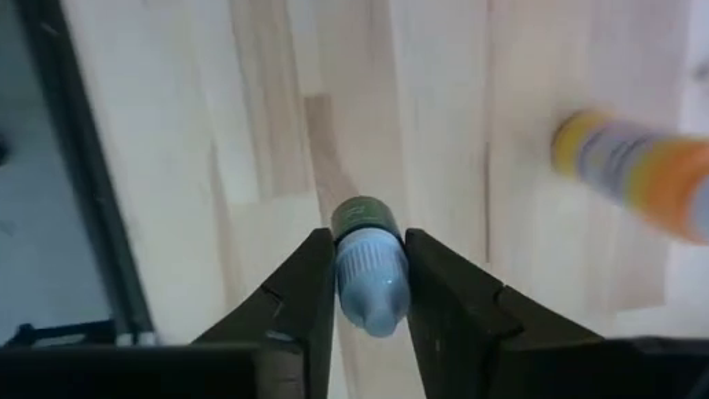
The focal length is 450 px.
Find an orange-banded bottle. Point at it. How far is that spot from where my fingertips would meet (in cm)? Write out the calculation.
Where the fingertips would meet: pixel (379, 257), depth ~ 10.9 cm
Orange-banded bottle: pixel (667, 187), depth ~ 14.8 cm
Ahead = object depth - fingertip depth = 14.8 - 10.9 = 3.9 cm
Right of the fingertips ~ 10.1 cm
Down from the fingertips ~ -1.6 cm
Straight-line distance = sqrt(ahead**2 + right**2 + down**2) = sqrt(3.9**2 + 10.1**2 + (-1.6)**2) = 10.9 cm
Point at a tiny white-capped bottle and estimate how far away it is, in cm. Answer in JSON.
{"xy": [368, 270], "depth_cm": 9.1}
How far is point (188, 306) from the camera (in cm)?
23.2
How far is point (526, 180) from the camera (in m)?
0.22
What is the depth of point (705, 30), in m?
0.20
